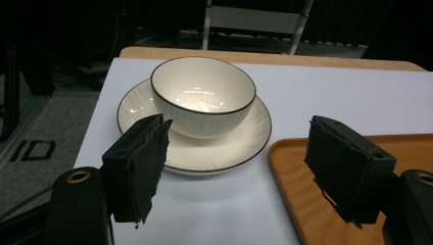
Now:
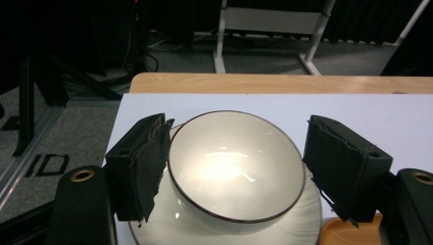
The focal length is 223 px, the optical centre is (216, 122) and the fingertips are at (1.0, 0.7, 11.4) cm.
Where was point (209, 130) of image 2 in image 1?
[186, 72]
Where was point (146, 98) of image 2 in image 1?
[133, 62]
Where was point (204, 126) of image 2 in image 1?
[182, 68]
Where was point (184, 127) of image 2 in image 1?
[164, 64]
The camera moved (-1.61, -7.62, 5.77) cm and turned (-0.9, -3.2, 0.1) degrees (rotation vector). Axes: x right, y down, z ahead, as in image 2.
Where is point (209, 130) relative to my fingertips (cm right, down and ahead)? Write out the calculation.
In image 1: (186, 72)
Lens distortion: small
Without the rotation = (186, 72) rotated by (0.9, 3.2, -0.1) degrees = (198, 69)
Parallax in y = 69 - 130 = -61 px
Pixels from centre = 69 - 122 = -53 px
Depth = (focal length × move down - pixels from centre × move ahead) / parallax = (223 × (-7.62) - (-53) × 5.77) / (-61) = (-1699.26 - (-305.81)) / (-61) = -1393.45 / (-61) = 22.8 cm
Right of the camera = (x - centre x) × depth / focal length = (209 - 216) × 22.8 / 223 = -0.7 cm
Down from the camera = (y - centre y) × depth / focal length = (130 - 122) × 22.8 / 223 = 0.8 cm
From the fingertips = (right, down, depth) - fingertips = (-0.7, 0.8, 22.8) - (1.0, 0.7, 11.4) = (-1.7, 0.1, 11.4) cm
Between the fingers? no
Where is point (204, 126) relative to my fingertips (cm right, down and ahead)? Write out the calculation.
In image 1: (182, 68)
Lens distortion: small
Without the rotation = (182, 68) rotated by (0.9, 3.2, -0.1) degrees = (194, 65)
Parallax in y = 65 - 126 = -61 px
Pixels from centre = 65 - 122 = -57 px
Depth = (focal length × move down - pixels from centre × move ahead) / parallax = (223 × (-7.62) - (-57) × 5.77) / (-61) = (-1699.26 - (-328.89)) / (-61) = -1370.37 / (-61) = 22.5 cm
Right of the camera = (x - centre x) × depth / focal length = (204 - 216) × 22.5 / 223 = -1.2 cm
Down from the camera = (y - centre y) × depth / focal length = (126 - 122) × 22.5 / 223 = 0.4 cm
From the fingertips = (right, down, depth) - fingertips = (-1.2, 0.4, 22.5) - (1.0, 0.7, 11.4) = (-2.2, -0.3, 11.1) cm
Between the fingers? no
